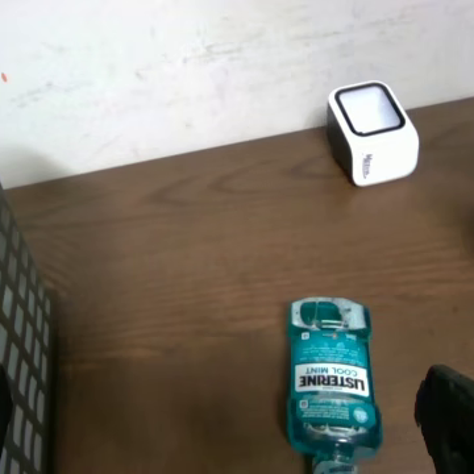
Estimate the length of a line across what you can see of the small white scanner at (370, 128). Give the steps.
True size ≈ 13.6 cm
Edge pixels: (359, 83), (384, 181)
Apparent size = √((384 − 359)² + (181 − 83)²) = 101 px
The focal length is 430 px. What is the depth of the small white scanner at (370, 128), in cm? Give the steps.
Distance from the camera = focal length × true size / apparent size = 430 × 13.6 / 101 = 57.9 cm
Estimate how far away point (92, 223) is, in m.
0.584
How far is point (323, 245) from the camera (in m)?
0.495
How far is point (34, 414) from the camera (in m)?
0.327
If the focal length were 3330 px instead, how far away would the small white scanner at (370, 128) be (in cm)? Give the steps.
Distance from the camera = focal length × true size / apparent size = 3330 × 13.6 / 101 = 448.4 cm
